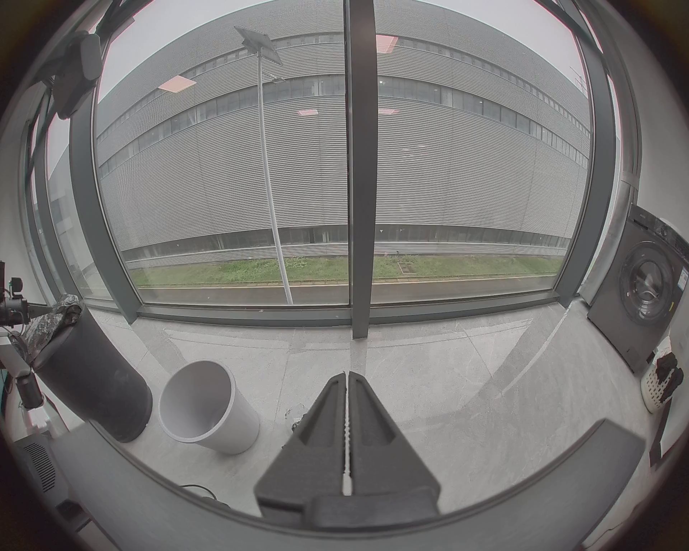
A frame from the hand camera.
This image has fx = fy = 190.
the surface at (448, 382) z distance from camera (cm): 58.7
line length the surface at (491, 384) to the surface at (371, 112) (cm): 99.5
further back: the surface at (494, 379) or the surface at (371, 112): surface at (494, 379)
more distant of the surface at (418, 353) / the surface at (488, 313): surface at (488, 313)
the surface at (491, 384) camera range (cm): 53.8
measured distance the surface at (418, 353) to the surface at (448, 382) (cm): 17.1
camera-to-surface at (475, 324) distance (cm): 82.7
